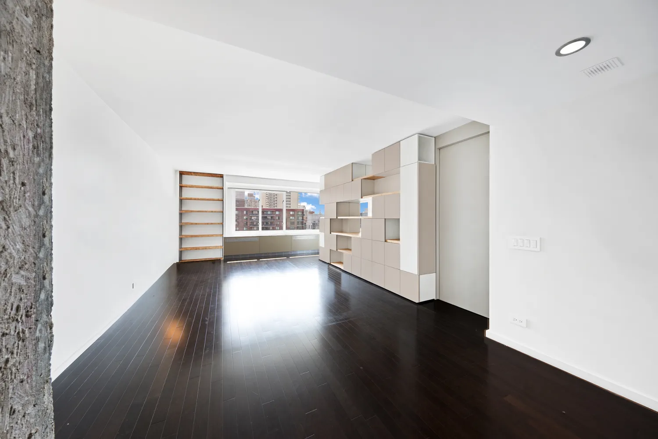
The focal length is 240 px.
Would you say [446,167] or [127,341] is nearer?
[127,341]

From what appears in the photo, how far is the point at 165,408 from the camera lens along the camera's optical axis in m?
1.65

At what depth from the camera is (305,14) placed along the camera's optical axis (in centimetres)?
126

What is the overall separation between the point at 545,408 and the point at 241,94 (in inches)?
143

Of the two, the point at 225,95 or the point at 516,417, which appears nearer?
the point at 516,417

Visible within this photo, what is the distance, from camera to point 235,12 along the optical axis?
124cm

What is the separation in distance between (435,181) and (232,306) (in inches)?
143

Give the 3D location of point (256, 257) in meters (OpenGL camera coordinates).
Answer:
(-2.32, -1.21, -7.66)

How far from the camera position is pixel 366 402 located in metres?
1.71

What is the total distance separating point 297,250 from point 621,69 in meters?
7.57

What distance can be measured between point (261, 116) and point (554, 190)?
3143 mm

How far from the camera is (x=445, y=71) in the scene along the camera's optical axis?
169cm

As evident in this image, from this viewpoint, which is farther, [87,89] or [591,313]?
[87,89]

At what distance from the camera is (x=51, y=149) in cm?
81

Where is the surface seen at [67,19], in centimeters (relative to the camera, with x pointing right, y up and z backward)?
(-164, 126, -149)

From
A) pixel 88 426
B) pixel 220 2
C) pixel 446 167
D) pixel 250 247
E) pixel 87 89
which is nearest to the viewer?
pixel 220 2

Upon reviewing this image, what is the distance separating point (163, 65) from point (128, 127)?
6.53ft

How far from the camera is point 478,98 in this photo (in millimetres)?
2041

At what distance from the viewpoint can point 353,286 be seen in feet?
14.7

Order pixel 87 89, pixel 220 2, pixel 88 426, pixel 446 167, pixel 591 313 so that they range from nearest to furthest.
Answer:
pixel 220 2 → pixel 88 426 → pixel 591 313 → pixel 87 89 → pixel 446 167

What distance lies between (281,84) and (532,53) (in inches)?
74.7

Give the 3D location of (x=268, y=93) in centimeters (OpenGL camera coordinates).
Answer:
(-61, 127, -239)

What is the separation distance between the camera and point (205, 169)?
6.45 meters
